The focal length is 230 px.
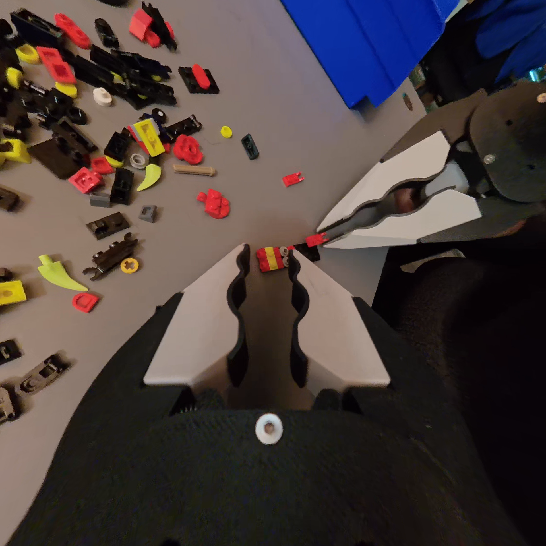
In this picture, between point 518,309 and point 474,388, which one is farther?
point 518,309

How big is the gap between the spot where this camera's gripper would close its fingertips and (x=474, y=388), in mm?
176

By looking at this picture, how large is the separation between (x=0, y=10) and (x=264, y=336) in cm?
21.1

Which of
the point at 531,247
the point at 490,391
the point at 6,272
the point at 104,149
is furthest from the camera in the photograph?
the point at 531,247

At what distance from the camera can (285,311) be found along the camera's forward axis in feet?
0.55

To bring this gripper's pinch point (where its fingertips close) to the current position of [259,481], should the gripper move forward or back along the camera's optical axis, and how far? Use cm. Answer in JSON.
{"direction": "back", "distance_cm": 11.0}

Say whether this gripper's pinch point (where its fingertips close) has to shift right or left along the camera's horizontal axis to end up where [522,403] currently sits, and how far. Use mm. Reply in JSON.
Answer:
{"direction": "right", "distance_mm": 165}

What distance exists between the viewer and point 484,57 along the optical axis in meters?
1.60

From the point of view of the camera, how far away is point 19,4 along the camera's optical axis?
0.11 metres

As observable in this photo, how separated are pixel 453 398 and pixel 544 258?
0.21 m

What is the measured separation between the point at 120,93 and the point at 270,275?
13.8cm

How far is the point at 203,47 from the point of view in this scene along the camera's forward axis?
173 millimetres

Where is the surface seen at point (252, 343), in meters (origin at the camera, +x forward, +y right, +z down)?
(0.149, -0.013, 0.046)

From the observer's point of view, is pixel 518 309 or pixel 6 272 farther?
pixel 518 309

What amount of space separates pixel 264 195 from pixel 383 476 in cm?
17.0

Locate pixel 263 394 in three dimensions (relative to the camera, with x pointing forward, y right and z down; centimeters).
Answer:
(14.6, -0.6, 7.7)

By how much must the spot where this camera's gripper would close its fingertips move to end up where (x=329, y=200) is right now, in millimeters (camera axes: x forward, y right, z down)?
(72, 55, -56)

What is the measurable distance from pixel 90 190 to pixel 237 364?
0.11 metres

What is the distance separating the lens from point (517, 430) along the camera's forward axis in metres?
0.14

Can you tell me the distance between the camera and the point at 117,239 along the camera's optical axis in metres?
0.12

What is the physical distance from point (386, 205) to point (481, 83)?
7.739ft

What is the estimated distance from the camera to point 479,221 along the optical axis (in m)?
0.15

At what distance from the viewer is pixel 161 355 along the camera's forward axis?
0.07 m

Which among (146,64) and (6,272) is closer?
(6,272)

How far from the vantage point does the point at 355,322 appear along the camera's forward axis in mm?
82

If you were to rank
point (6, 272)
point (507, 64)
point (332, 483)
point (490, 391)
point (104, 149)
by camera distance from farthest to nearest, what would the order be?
point (507, 64), point (490, 391), point (104, 149), point (6, 272), point (332, 483)

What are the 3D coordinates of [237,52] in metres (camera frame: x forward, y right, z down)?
(0.193, -0.030, -0.186)
